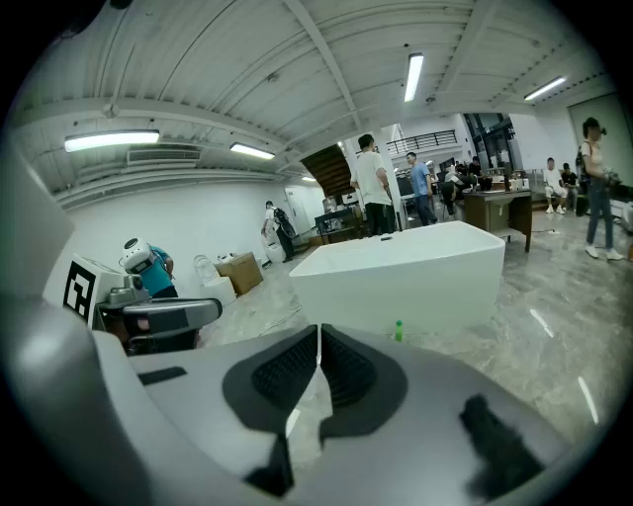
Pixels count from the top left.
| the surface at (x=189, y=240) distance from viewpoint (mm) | 2549 |
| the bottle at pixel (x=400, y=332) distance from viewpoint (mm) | 793 |
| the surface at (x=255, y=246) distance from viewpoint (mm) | 4073 |
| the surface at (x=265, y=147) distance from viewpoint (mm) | 3055 |
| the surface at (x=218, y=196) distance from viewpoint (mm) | 3197 |
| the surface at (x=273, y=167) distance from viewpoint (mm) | 4335 |
